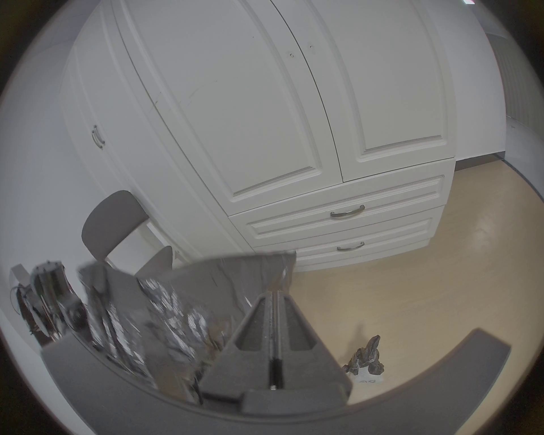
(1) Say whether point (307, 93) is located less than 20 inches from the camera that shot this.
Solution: yes
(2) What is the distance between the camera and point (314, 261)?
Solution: around 24.9 inches
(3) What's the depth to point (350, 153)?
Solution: around 12.7 inches
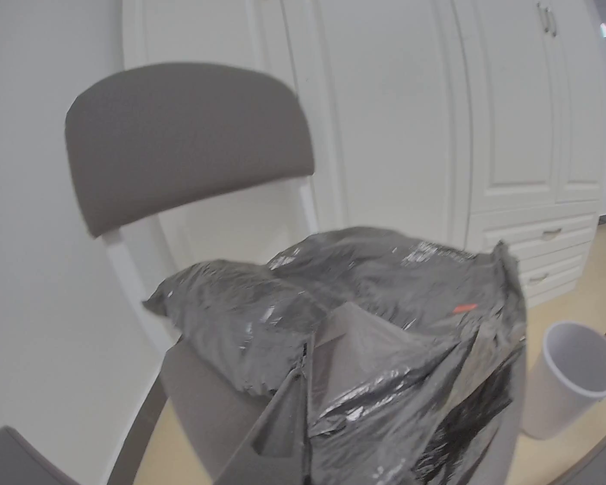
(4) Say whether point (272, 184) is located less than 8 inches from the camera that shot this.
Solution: no
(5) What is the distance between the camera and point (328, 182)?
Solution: around 19.1 inches
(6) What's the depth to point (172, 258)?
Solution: around 21.7 inches
